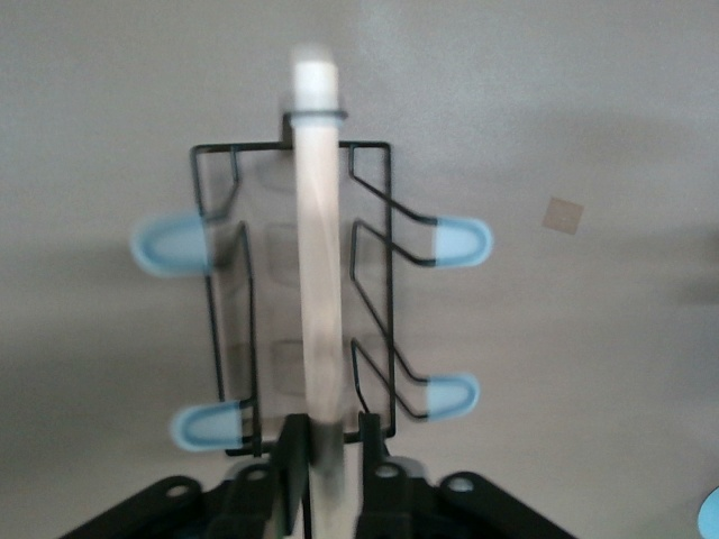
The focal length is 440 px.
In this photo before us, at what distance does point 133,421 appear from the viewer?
1.080 ft

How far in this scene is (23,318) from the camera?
0.989 feet

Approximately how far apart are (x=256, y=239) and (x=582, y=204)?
25.0 cm

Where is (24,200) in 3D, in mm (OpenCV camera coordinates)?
(-223, -49, 284)

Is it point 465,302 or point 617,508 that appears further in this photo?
point 617,508

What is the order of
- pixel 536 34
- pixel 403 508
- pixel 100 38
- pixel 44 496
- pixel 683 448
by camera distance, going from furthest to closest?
pixel 683 448, pixel 44 496, pixel 536 34, pixel 100 38, pixel 403 508

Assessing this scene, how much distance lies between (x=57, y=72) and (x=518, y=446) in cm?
44.4

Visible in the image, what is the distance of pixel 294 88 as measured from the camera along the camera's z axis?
125mm

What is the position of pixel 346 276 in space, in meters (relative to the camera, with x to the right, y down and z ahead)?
(-0.012, 0.002, 0.325)

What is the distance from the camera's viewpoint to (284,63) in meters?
0.29

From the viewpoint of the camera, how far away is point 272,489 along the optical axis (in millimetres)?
112

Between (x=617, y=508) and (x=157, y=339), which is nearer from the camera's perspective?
(x=157, y=339)

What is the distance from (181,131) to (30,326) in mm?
174

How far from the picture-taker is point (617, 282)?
357 mm

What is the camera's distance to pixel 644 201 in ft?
1.13

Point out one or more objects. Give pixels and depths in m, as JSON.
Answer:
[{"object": "black cup holder", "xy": [391, 281], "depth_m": 0.330}]

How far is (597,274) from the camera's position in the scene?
35.3 cm

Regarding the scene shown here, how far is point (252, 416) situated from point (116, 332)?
117 millimetres
